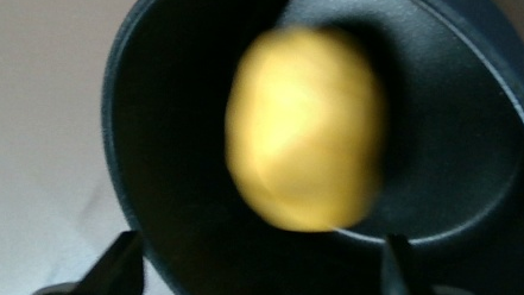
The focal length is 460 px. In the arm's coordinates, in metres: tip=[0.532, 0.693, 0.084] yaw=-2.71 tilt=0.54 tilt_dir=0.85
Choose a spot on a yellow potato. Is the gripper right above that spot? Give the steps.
Yellow potato: pixel (307, 101)
Where the gripper would land: (288, 224)
Offset right in the image ≈ 0.007 m
Offset up in the image ≈ 0.051 m
Image right, in the arm's axes = (cos(yaw), sin(yaw)) = (cos(-2.71), sin(-2.71)) = (-0.908, -0.418)
Image up, in the arm's axes = (-sin(yaw), cos(yaw)) = (0.418, -0.908)
Move = offset right × image right + offset up × image up = 0.007 × (-0.908, -0.418) + 0.051 × (0.418, -0.908) = (0.015, -0.049) m
Target = tip + move = (0.532, 0.693) + (0.015, -0.049) = (0.547, 0.644) m
Length of the move = √(0.015² + (-0.049)²) = 0.051 m
Lined up (within 0.02 m)? 0.051 ≥ 0.02, so no
